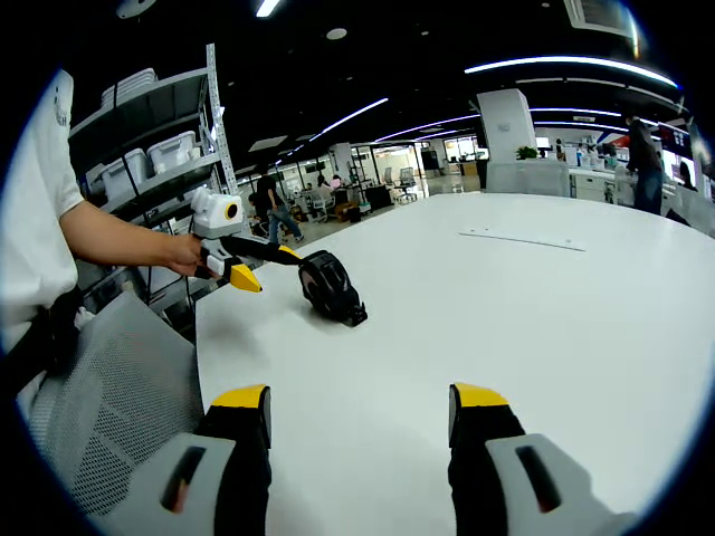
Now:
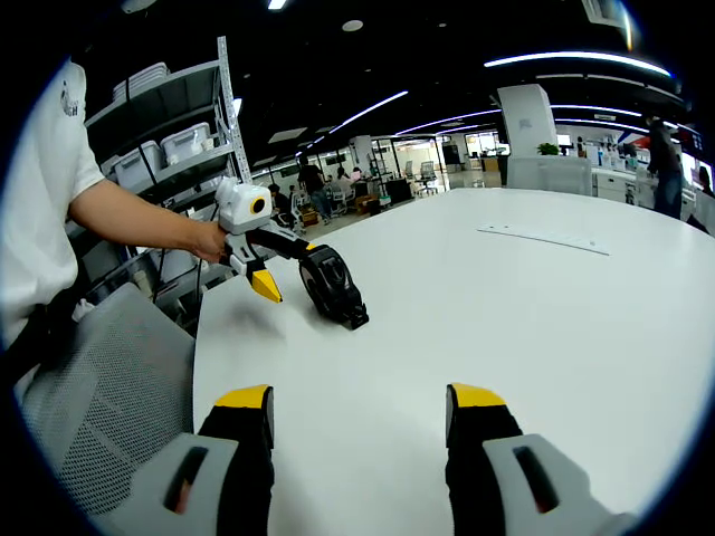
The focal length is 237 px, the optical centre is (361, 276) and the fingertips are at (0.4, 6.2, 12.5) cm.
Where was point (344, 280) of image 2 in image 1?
[343, 282]
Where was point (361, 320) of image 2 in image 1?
[360, 317]
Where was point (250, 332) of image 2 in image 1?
[252, 335]
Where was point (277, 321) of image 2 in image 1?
[277, 323]
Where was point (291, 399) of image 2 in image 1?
[289, 401]
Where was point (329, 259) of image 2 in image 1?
[329, 263]
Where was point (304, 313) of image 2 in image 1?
[304, 314]
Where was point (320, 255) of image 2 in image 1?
[320, 259]
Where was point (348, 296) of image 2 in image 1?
[346, 297]
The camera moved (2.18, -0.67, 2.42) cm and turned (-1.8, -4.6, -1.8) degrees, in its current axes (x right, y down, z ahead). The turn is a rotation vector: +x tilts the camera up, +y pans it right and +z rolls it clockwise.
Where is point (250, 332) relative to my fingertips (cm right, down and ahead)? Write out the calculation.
Match in image 1: (252, 335)
Lens distortion: small
Corrected for the turn = (252, 335) rotated by (1.8, 4.6, 1.8) degrees = (273, 322)
Shift in x = 273 - 250 = 23 px
Pixels from centre = 273 - 361 = -88 px
Depth = (focal length * move right - pixels from centre * move ahead) / shift = (237 * 2.18 - (-88) * 2.42) / 23 = (516.66 - (-212.96)) / 23 = 729.62 / 23 = 31.7 cm
Right of the camera ≈ -16.4 cm
Down from the camera ≈ 8.3 cm
From the fingertips = (right, down, depth) - fingertips = (-16.4, 8.3, 31.7) - (0.4, 6.2, 12.5) = (-16.8, 2.1, 19.2) cm
Would the fingertips close on that exact spot? no
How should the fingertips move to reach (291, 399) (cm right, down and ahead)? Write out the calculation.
Match in image 1: (289, 401)
Lens distortion: too large to triangulate
Depth by eye ≈ 18.8 cm
Right of the camera ≈ -6.4 cm
Down from the camera ≈ 11.2 cm
From the fingertips = (right, down, depth) - fingertips = (-6.4, 11.2, 18.8) - (0.4, 6.2, 12.5) = (-6.8, 5.0, 6.3) cm
Would the fingertips close on that exact spot? no
